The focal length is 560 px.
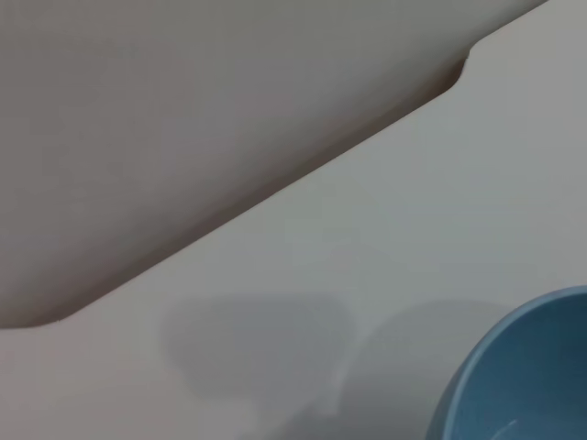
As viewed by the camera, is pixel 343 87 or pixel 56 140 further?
pixel 343 87

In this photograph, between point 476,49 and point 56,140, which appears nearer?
point 56,140

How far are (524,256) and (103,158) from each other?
0.243 m

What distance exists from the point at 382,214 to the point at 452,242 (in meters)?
0.045

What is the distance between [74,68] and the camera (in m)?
0.252

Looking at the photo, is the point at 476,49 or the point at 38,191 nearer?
the point at 38,191

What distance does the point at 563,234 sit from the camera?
333 millimetres

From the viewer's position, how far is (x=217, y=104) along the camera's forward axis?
32.3cm

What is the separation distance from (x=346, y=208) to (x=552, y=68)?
0.196 meters

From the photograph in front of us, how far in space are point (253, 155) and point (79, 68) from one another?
5.69 inches

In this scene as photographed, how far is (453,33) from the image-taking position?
41.8 centimetres

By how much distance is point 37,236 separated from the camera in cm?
30.9

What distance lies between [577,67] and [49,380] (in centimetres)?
40.5

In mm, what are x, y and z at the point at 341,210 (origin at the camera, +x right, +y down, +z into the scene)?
(34, -8, 350)

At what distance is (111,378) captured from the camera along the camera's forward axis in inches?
11.69

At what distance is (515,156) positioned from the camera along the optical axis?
0.367 metres

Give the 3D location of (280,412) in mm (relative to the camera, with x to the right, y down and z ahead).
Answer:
(-4, 96, 283)

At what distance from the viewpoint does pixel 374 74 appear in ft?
1.298

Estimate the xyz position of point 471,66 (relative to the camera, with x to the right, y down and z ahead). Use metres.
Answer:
(0.136, -0.115, 0.416)

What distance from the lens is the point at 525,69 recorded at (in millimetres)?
411

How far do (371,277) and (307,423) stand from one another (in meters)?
0.090
